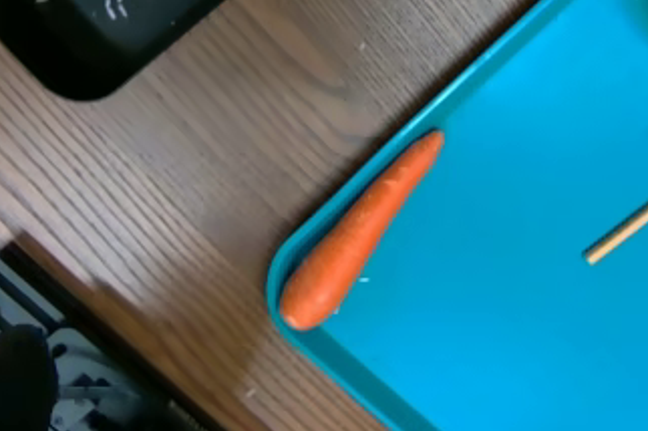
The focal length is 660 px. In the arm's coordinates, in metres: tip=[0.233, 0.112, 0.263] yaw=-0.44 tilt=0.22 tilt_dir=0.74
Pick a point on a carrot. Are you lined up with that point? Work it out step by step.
Carrot: pixel (355, 230)
Spot straight below the gripper: (324, 68)
Gap right in the picture ~ 0.016 m
Gap up in the picture ~ -0.085 m
Picture right, in the arm's axes = (cos(yaw), sin(yaw)) = (cos(-0.44), sin(-0.44)) = (0.905, -0.426)
Picture up, in the arm's axes = (-sin(yaw), cos(yaw)) = (0.426, 0.905)
Move = gap right * picture right + gap up * picture up = 0.016 * (0.905, -0.426) + (-0.085) * (0.426, 0.905) = (-0.022, -0.084) m
Target = tip + move = (0.233, 0.112) + (-0.022, -0.084) = (0.211, 0.028) m
Distance to move = sqrt((-0.022)**2 + (-0.084)**2) = 0.087 m
Lined up (within 0.02 m)? 0.087 >= 0.02, so no
